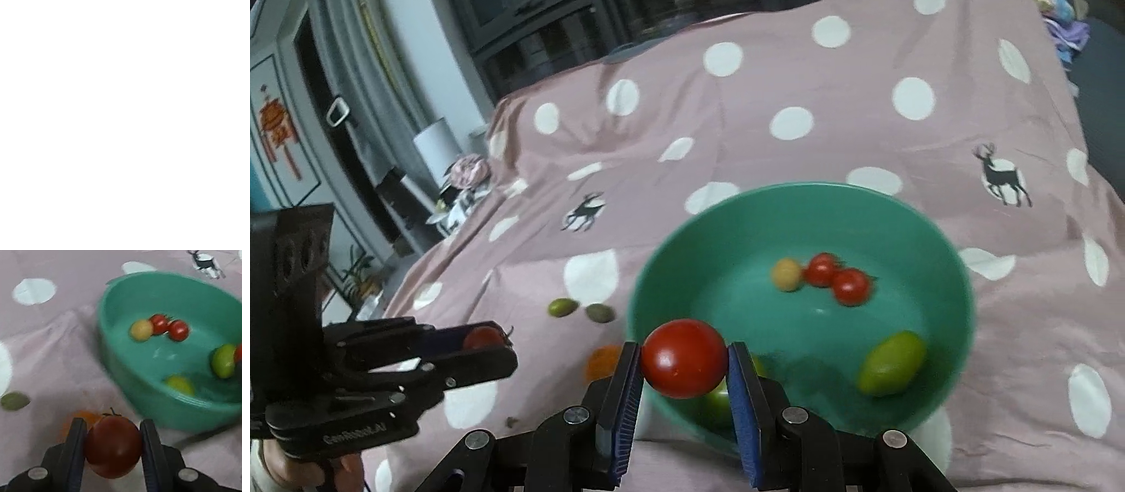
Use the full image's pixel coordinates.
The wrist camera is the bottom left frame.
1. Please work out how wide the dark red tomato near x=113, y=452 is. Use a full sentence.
Width-wise, the dark red tomato near x=113, y=452 comes in at 2.8 centimetres.
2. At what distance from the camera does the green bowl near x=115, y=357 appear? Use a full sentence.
In this image, the depth of the green bowl near x=115, y=357 is roughly 20.4 centimetres.
